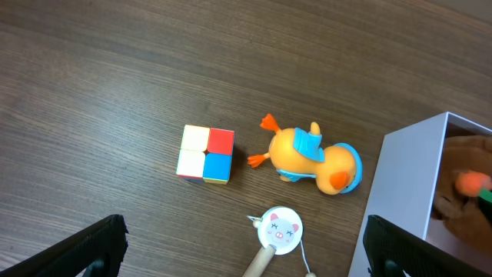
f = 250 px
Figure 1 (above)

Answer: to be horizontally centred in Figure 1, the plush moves left.
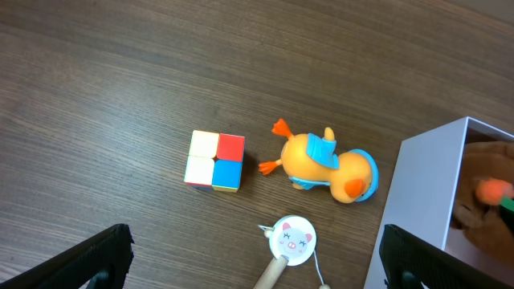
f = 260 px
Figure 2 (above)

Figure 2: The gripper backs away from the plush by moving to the left.
